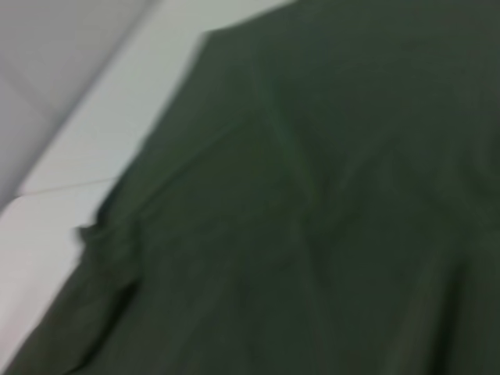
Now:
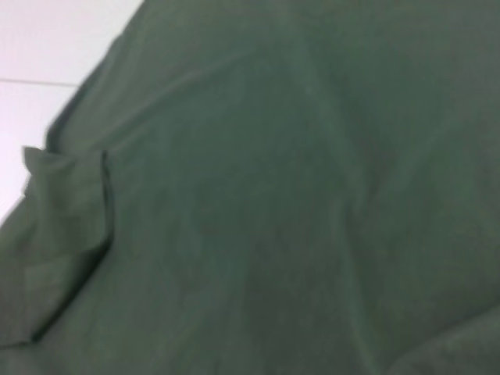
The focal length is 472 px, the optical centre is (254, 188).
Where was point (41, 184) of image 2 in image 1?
[92, 251]
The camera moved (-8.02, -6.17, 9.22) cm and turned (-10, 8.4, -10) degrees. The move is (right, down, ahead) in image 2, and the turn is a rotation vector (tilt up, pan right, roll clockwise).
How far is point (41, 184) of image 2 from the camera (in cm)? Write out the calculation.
Match in image 1: (92, 251)
Lens distortion: small
Corrected for the turn = (92, 251) rotated by (10, -8.4, 10) degrees = (9, 133)
Disparity in y = 133 - 184 = -51 px
Pixels from centre = 133 - 188 = -55 px
Depth = (focal length × move down - pixels from centre × move ahead) / disparity = (472 × (-6.17) - (-55) × 9.22) / (-51) = (-2912.24 - (-507.1)) / (-51) = -2405.14 / (-51) = 47.2 cm
